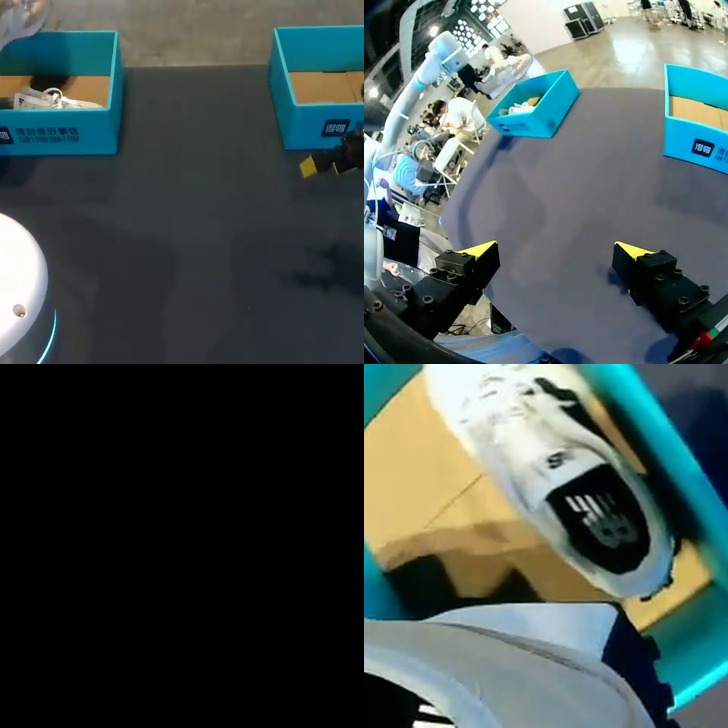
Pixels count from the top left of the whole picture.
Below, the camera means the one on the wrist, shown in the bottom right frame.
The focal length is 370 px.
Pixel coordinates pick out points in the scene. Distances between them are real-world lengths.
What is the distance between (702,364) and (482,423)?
0.214 metres

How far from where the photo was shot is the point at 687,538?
1.029 feet

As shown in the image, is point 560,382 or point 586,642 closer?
point 586,642

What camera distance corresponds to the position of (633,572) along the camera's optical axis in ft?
0.698

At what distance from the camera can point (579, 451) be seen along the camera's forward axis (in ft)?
0.737

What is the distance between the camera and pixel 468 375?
25.9 cm

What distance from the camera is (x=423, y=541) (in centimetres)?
36.5

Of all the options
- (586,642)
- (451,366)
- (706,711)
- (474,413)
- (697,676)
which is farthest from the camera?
(706,711)

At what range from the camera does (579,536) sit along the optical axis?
0.286 m

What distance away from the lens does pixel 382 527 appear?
14.69 inches

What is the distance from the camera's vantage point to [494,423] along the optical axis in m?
0.236

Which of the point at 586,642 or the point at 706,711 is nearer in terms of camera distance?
the point at 586,642

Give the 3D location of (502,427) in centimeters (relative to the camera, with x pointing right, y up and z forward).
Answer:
(-3.3, 7.8, 23.6)

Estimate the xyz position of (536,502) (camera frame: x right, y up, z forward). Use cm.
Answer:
(-0.6, 2.7, 22.3)

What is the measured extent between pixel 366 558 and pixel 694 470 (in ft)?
1.106

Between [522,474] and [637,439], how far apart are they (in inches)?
3.80

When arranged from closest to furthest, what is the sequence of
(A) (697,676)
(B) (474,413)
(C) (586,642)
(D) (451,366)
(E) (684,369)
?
(C) (586,642) < (A) (697,676) < (B) (474,413) < (D) (451,366) < (E) (684,369)

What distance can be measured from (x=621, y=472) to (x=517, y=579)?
16.0 centimetres

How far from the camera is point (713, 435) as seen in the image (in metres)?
0.303

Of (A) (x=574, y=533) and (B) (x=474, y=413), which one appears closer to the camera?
(B) (x=474, y=413)

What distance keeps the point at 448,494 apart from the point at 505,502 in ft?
0.201

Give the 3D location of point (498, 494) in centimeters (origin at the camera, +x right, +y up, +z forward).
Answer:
(-4.7, 4.8, 34.5)

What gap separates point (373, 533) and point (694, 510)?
0.327 meters
